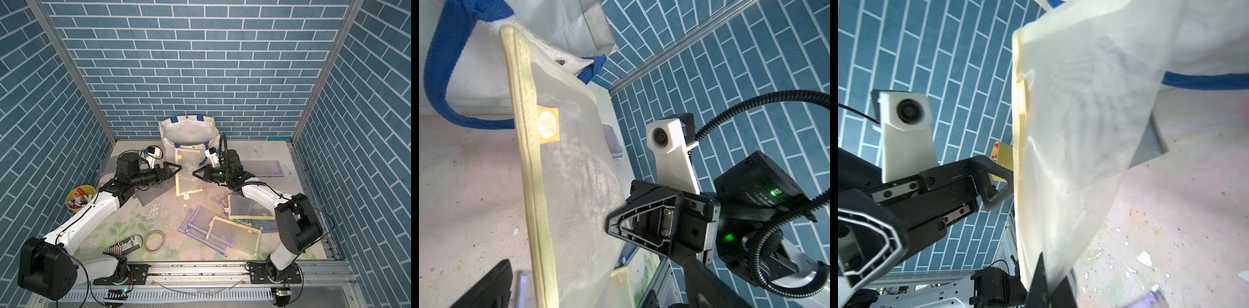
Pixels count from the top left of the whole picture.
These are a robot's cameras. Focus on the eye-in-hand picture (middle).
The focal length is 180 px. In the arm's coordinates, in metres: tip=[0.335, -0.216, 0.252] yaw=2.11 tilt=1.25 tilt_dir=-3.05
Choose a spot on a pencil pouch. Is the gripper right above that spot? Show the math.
Pencil pouch: at (575, 166)
Where the gripper would land: (444, 269)
Offset right in the image ≈ 0.003 m
Offset up in the image ≈ 0.062 m
Image right, in the arm's axes = (cos(yaw), sin(yaw)) = (cos(2.11), sin(2.11)) = (-0.513, 0.858)
Image up, in the arm's axes = (-sin(yaw), cos(yaw)) = (-0.858, -0.513)
Move = offset right * image right + offset up * image up = 0.003 * (-0.513, 0.858) + 0.062 * (-0.858, -0.513) = (-0.055, -0.029) m
Target = tip + move = (0.335, -0.216) + (-0.055, -0.029) = (0.280, -0.245) m
Length of the move = sqrt((-0.055)^2 + (-0.029)^2) = 0.062 m
Lined up (within 0.02 m)? 0.062 >= 0.02, so no
